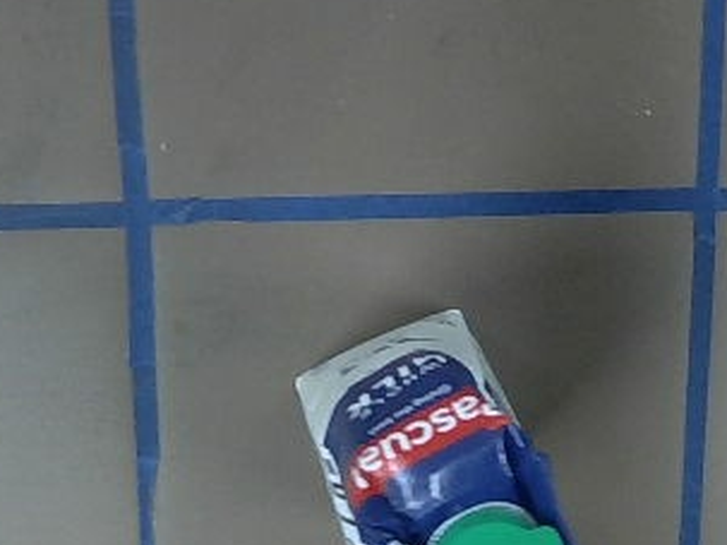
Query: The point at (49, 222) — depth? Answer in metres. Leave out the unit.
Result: 0.452
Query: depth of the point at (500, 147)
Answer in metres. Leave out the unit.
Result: 0.461
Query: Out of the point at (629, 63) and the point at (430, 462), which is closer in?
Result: point at (430, 462)
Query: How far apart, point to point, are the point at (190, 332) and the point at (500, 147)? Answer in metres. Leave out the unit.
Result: 0.149
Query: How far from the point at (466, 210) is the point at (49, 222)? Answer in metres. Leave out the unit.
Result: 0.168
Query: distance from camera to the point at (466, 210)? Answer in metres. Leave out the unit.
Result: 0.464
